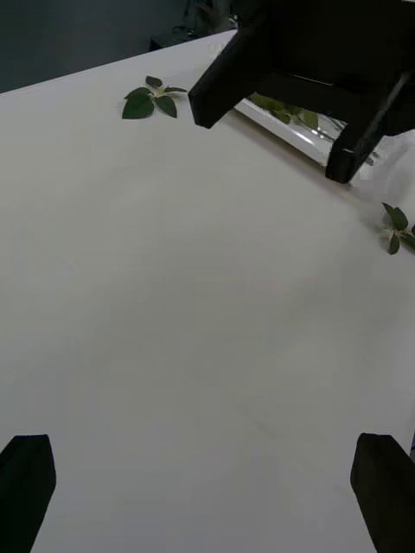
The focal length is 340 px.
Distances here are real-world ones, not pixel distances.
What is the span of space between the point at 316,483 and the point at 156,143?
19.92 inches

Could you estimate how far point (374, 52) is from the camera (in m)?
0.16

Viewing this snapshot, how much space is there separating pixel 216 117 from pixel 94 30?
2.98 meters

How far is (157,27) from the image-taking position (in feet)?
9.10

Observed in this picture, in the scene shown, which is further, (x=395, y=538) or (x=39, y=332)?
(x=39, y=332)

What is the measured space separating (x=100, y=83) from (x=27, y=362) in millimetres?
513

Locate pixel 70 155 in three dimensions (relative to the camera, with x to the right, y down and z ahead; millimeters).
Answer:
(-191, -171, 477)

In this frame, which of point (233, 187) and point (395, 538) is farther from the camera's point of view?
point (233, 187)

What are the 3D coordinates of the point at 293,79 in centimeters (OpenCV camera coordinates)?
(5.0, -11.3, 19.2)

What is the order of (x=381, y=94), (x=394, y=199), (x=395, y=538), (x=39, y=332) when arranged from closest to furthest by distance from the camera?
(x=395, y=538) < (x=381, y=94) < (x=39, y=332) < (x=394, y=199)

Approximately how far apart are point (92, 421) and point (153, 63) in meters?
0.69

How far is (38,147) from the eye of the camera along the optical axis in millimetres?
469

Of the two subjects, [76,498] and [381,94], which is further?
[76,498]

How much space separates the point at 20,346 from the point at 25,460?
26.7 cm

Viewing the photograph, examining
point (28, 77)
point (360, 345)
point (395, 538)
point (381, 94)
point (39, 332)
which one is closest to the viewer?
point (395, 538)

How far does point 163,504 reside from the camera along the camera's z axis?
0.28 meters

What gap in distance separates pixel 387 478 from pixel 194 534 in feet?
0.83

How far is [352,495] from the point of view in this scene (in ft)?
1.06

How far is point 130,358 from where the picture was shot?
1.112ft

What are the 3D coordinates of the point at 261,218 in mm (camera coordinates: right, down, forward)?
(84, -88, 510)

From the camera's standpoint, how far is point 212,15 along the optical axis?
2.04 m

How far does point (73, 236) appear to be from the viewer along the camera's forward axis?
402mm

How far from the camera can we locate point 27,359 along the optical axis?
312 millimetres
